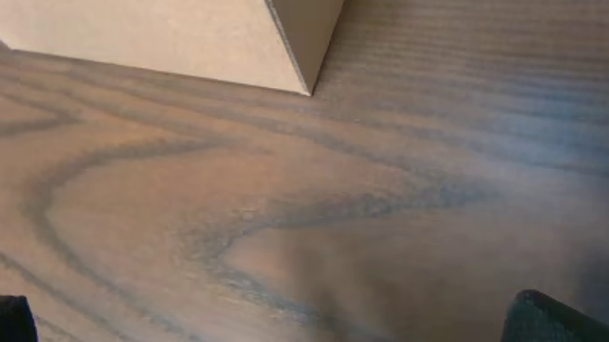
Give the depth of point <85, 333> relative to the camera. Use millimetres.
199 mm from the camera.
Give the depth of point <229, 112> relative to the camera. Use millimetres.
225 mm from the camera.
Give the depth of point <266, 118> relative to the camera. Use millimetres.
220 mm from the camera.
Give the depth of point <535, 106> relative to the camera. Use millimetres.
194 mm from the camera.
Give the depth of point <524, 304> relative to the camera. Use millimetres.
94 mm from the camera.
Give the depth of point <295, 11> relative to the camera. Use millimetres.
187 mm from the camera.
